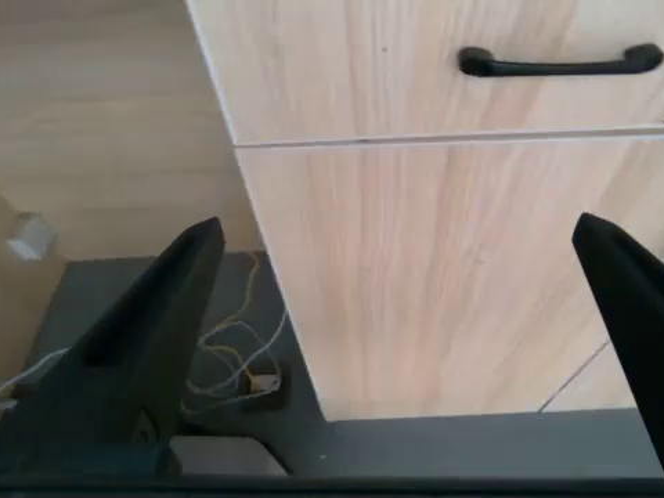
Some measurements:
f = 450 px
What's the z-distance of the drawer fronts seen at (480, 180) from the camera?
around 40.3 cm
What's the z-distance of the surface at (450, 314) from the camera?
around 63.8 cm
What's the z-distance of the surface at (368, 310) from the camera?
around 61.6 cm
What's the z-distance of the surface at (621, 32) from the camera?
around 28.6 cm
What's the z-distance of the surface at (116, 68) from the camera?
around 85.0 cm
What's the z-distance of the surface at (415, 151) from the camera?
around 37.0 cm
